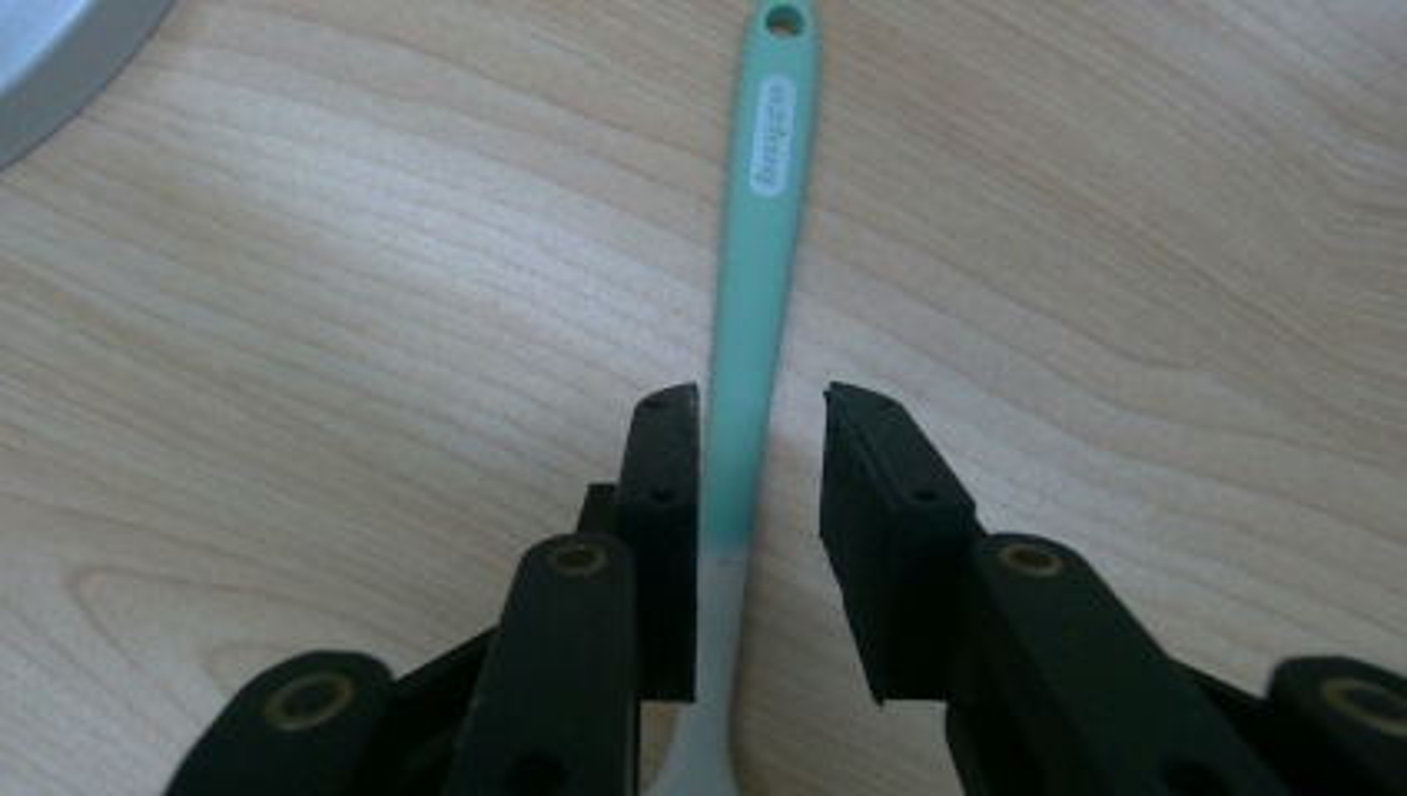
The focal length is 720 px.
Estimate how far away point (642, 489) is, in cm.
7.6
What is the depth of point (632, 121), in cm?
14.3
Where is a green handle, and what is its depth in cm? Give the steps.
Pixel: (774, 114)
Opposite edges: (722, 271), (788, 278)
Size in the image = sqrt((788 - 722)**2 + (278 - 271)**2) = 66 px
Real size ~ 1.3 cm
Distance = focal length * real size / size in the image = 720 * 1.3 / 66 = 14.2 cm
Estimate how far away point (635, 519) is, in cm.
7.4
